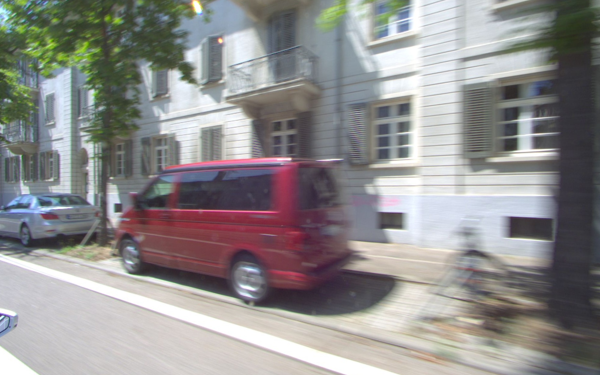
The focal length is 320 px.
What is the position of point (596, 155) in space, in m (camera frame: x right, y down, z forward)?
(2.90, -0.30, 3.11)

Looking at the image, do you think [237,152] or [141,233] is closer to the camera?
[141,233]

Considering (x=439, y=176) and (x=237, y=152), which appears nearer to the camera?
(x=439, y=176)

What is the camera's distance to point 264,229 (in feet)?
13.7

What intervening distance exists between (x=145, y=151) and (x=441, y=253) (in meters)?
12.9

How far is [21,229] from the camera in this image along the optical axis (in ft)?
29.6

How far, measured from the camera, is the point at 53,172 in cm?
1989

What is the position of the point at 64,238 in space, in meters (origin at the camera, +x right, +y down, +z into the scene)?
(-7.82, 1.63, 10.44)

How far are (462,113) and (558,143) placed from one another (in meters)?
4.47

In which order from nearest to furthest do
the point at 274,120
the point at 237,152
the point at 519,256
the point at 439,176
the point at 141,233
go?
the point at 141,233
the point at 519,256
the point at 439,176
the point at 274,120
the point at 237,152

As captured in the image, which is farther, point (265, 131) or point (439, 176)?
point (265, 131)

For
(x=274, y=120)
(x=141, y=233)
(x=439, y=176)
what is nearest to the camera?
(x=141, y=233)

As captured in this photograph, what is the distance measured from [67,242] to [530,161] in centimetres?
1247

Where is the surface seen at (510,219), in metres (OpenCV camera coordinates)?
(4.73, 0.70, 7.13)

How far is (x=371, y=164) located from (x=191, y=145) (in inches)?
303

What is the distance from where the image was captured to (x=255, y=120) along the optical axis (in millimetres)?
10981

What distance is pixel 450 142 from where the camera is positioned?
7640 millimetres

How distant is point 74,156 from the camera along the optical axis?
59.0ft

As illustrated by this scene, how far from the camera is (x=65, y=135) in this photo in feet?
60.2

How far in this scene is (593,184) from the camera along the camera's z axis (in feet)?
10.2

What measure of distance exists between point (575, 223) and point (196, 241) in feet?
15.3

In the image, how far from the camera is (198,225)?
16.0ft

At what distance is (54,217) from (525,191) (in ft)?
38.6
